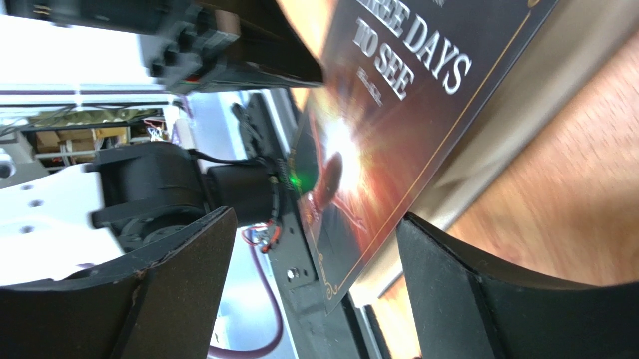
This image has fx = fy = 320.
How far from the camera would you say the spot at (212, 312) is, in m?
0.120 m
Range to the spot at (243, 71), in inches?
6.1 in
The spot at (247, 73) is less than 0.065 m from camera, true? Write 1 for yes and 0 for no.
0
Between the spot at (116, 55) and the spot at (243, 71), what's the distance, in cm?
46.8 cm
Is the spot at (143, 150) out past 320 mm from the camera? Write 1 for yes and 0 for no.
0
